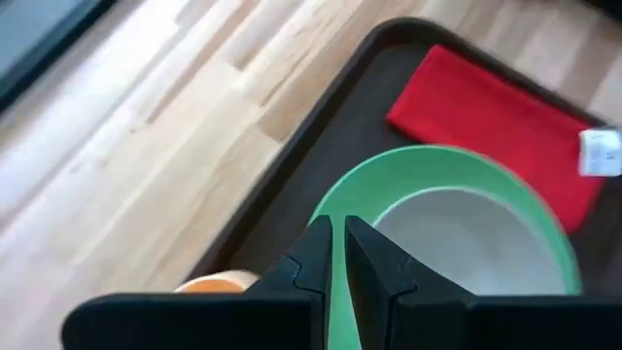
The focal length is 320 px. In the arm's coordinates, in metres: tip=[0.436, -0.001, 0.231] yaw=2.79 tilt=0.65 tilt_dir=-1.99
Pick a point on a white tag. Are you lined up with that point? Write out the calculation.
White tag: pixel (601, 145)
Spot straight below the gripper: (313, 259)
Offset right in the image ≈ 0.301 m
Offset up in the image ≈ 0.114 m
Image right, in the arm's axes = (cos(yaw), sin(yaw)) = (cos(2.79), sin(2.79)) = (-0.939, 0.344)
Image up, in the arm's axes = (-sin(yaw), cos(yaw)) = (-0.344, -0.939)
Move = offset right · image right + offset up · image up = 0.301 · (-0.939, 0.344) + 0.114 · (-0.344, -0.939) = (-0.322, -0.004) m
Goal = tip + move = (0.436, -0.001) + (-0.322, -0.004) = (0.114, -0.005) m
Distance to move = √((-0.322)² + (-0.004)²) = 0.322 m
Lined up (within 0.02 m)? 0.322 ≥ 0.02, so no
